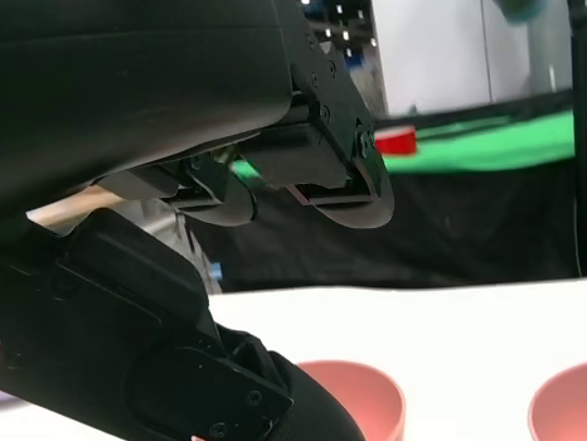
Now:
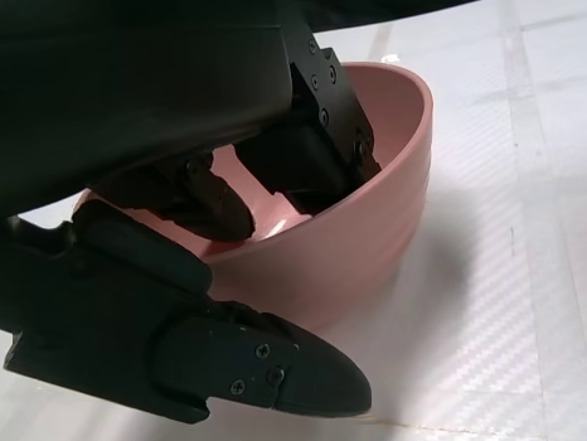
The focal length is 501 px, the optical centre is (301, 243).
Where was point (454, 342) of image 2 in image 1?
out of view
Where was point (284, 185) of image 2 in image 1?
on the gripper
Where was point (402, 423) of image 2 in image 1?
out of view
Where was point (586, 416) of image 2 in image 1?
out of view
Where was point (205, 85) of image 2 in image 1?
on the gripper
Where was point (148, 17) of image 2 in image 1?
on the gripper
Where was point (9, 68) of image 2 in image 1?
on the gripper
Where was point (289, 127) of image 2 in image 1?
on the gripper
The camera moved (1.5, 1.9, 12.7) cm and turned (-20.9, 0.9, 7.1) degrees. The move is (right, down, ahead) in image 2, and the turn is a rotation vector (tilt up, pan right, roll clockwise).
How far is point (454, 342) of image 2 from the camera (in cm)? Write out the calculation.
Same point in image 1: out of view, so can't triangulate
Estimated depth: about 15.0 cm
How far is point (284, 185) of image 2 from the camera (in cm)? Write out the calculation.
Same point in image 1: it moves with the camera, so can't triangulate
Estimated depth: about 13.4 cm
